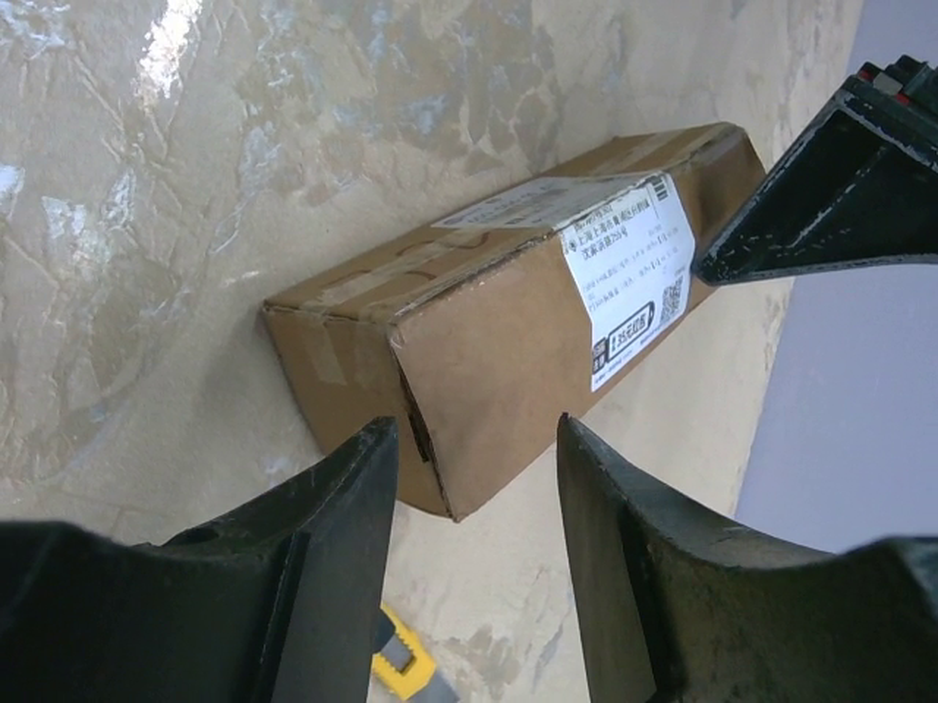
the box length estimate = 17 cm.
depth of the white label at (626, 249) = 21 cm.
